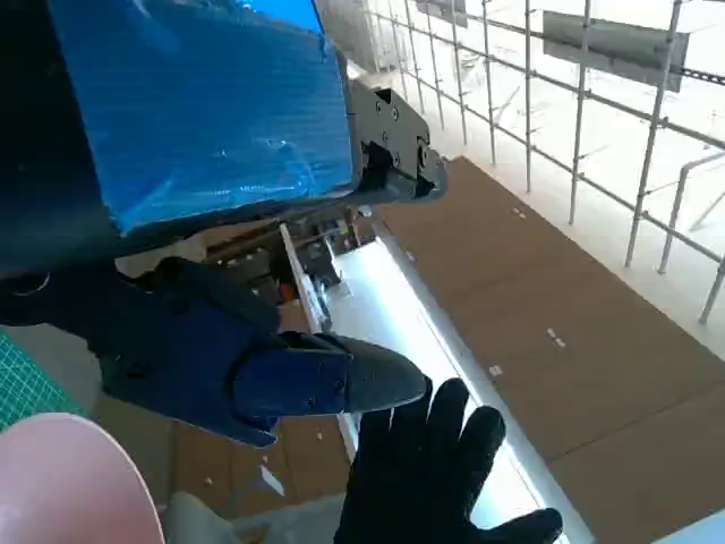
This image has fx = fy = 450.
How much distance separates the camera from the spot at pixel (572, 475)? A rough figure will do. Say it as you would aloud.
Five feet
The spot at pixel (85, 374) — depth? A rough figure will do. Say it as you would aloud.
Five feet
Estimate how far the spot at pixel (665, 181) lies from the spot at pixel (419, 17) in the physical scene. A rough figure will do. Say it as you would aloud.
Ten feet
